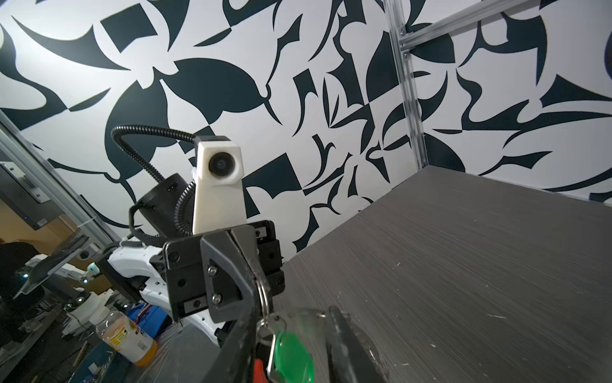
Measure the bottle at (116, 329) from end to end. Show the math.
True size ~ 20.0 cm
Edges: (94, 312), (151, 358)
Size in the image = sqrt((151 - 94)**2 + (358 - 312)**2) = 73 px
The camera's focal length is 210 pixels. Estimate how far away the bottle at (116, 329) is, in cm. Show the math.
Distance = focal length * true size / size in the image = 210 * 20.0 / 73 = 57.5 cm
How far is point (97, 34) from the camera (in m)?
0.48
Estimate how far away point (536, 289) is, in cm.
37.2
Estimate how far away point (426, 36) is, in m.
0.60
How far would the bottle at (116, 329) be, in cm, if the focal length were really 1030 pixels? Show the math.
Distance = focal length * true size / size in the image = 1030 * 20.0 / 73 = 282.2 cm
